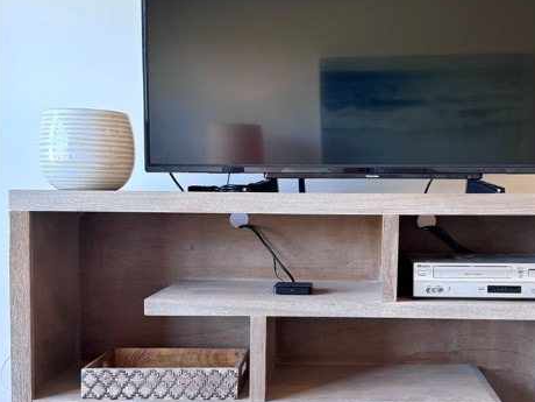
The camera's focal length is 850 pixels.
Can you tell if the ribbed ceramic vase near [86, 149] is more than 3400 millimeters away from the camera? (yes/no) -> no
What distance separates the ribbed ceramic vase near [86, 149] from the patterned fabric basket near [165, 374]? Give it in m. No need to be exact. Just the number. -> 0.55
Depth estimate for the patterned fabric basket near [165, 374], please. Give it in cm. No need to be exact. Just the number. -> 197
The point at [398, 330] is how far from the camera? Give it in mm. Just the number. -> 2258
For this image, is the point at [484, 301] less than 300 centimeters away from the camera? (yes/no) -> yes
